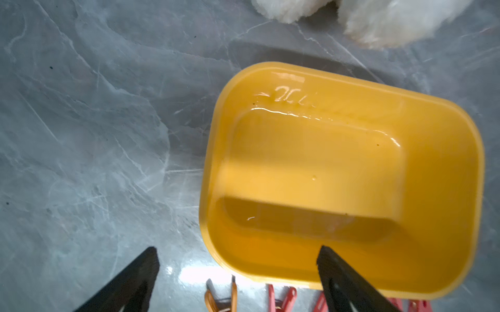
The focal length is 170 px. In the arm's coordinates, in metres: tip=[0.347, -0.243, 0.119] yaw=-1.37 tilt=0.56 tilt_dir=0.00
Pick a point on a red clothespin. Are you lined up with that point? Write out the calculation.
Red clothespin: pixel (289, 301)
Spot straight below the gripper: (231, 212)
Offset right in the picture: about 0.066 m
Offset up in the picture: about -0.097 m
Picture right, in the arm's axes = (cos(yaw), sin(yaw)) = (cos(-1.37), sin(-1.37)) = (0.199, -0.980)
Picture up, in the arm's axes = (-sin(yaw), cos(yaw)) = (0.980, 0.199)
Move = offset right * picture right + offset up * picture up = 0.066 * (0.199, -0.980) + (-0.097) * (0.980, 0.199) = (-0.082, -0.084) m
Goal = tip + move = (0.347, -0.243) + (-0.082, -0.084) = (0.265, -0.327) m
Length of the move = sqrt((-0.082)^2 + (-0.084)^2) = 0.117 m
Lined up (within 0.02 m)? 0.117 >= 0.02, so no
